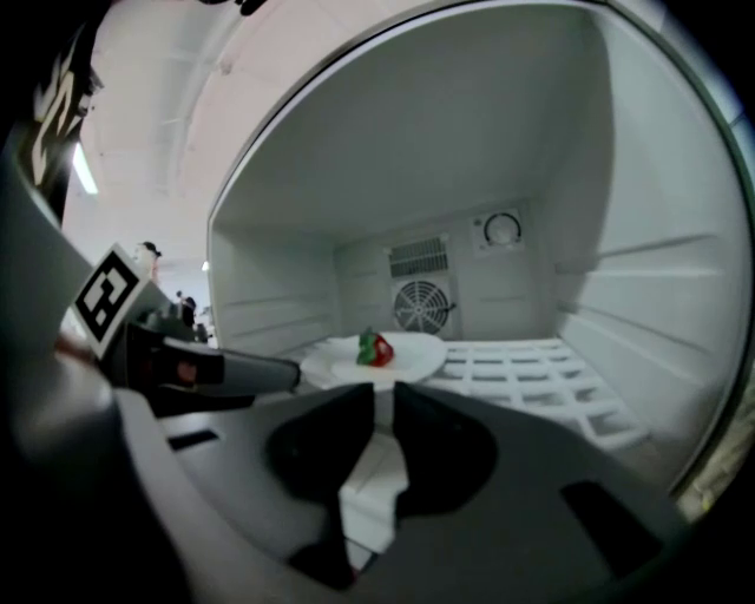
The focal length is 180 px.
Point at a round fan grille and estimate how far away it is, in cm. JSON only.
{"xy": [420, 304], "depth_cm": 24.7}
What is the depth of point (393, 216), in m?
0.24
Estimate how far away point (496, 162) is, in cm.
11.9
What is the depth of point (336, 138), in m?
0.10
